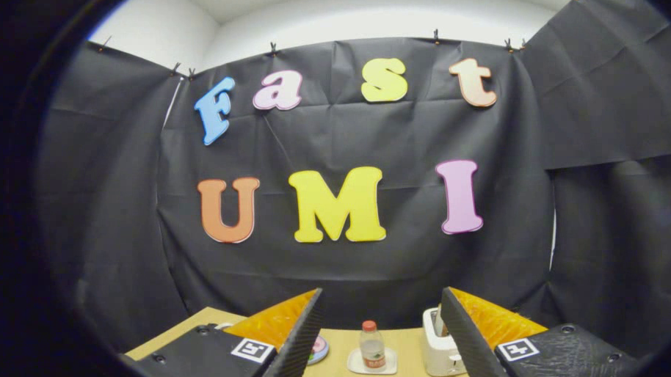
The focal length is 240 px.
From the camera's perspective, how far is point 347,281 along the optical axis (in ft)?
2.684

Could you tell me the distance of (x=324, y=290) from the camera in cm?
83.0

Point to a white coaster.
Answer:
[389,367]

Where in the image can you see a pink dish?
(317, 349)

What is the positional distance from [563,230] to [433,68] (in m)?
0.971

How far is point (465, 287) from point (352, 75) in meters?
1.115

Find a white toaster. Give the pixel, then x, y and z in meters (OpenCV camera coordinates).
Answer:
[439,350], at (0.195, 0.406, 0.351)

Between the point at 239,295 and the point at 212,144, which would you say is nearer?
the point at 239,295

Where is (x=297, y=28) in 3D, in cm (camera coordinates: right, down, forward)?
(-27.9, -101.3, 101.8)

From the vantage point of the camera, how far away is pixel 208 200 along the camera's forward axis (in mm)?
960

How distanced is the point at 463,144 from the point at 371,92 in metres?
0.443

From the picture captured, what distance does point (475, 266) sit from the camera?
744 millimetres

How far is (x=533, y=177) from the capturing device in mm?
677

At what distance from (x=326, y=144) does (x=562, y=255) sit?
1.069 m

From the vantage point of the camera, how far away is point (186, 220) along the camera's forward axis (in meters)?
0.972

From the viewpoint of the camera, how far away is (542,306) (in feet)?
1.911

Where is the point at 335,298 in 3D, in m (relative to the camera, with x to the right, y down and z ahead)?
(-0.021, 0.480, 0.820)

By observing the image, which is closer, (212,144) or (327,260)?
(327,260)

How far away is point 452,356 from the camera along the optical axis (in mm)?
334
